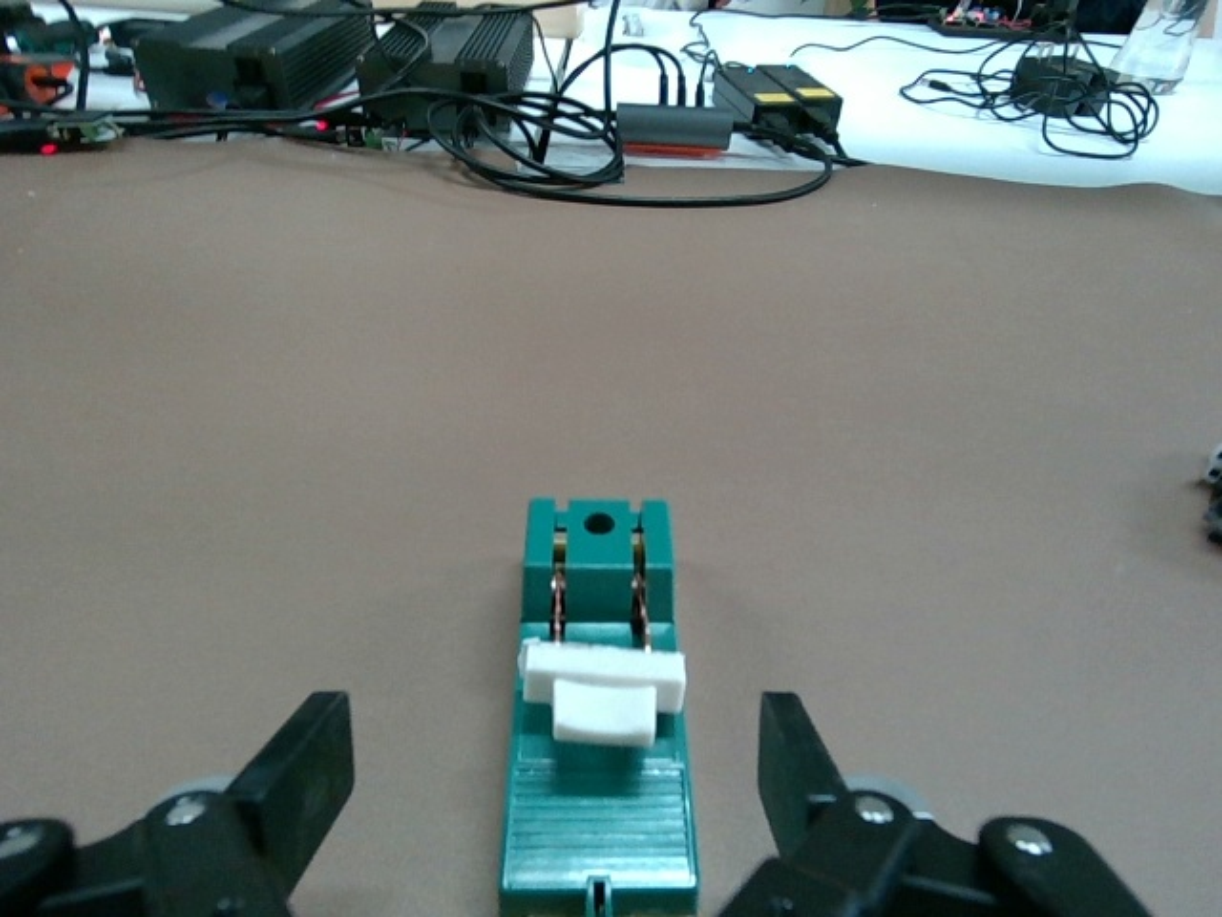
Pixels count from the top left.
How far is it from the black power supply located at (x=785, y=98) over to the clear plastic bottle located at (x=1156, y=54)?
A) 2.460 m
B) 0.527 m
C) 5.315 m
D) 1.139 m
B
